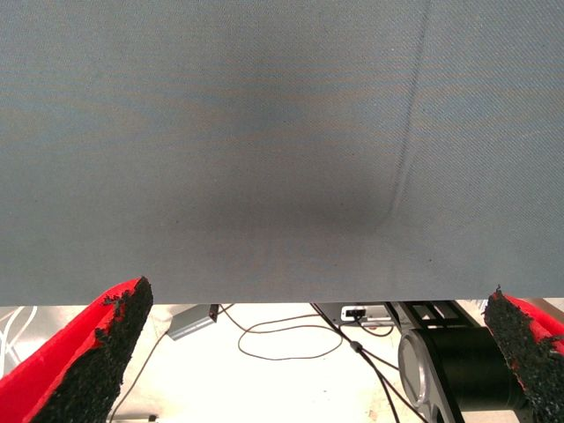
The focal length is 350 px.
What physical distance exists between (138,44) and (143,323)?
12.7 centimetres

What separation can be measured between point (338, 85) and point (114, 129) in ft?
0.377

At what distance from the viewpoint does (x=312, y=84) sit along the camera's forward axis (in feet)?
0.545

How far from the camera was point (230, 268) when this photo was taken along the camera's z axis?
0.223 m

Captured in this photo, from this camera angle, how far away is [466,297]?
24.5 cm

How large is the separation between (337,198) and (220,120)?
3.08 inches

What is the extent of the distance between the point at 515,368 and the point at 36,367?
10.5cm

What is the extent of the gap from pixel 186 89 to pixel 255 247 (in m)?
0.099

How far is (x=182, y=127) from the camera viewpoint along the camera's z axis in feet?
0.572

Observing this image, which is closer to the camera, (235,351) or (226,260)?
(226,260)

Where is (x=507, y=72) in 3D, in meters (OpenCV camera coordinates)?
(0.108, -0.071, 0.168)

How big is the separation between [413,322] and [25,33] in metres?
0.650

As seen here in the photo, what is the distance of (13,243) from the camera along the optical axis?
206 mm

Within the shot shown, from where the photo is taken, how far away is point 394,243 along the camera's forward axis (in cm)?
21.8

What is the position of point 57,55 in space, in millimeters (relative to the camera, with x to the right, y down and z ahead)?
(-105, -74, 155)

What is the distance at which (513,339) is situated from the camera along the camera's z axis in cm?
8.4

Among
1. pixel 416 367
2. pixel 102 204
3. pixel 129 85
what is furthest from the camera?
pixel 416 367

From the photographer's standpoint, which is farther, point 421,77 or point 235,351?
point 235,351

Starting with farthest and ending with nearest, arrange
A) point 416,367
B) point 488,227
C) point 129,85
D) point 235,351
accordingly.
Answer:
1. point 235,351
2. point 416,367
3. point 488,227
4. point 129,85

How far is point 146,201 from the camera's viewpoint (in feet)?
0.640

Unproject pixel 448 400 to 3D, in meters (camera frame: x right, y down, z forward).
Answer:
(0.219, 0.250, 0.462)

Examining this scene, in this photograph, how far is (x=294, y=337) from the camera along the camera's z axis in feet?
5.202

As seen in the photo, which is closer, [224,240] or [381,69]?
[381,69]
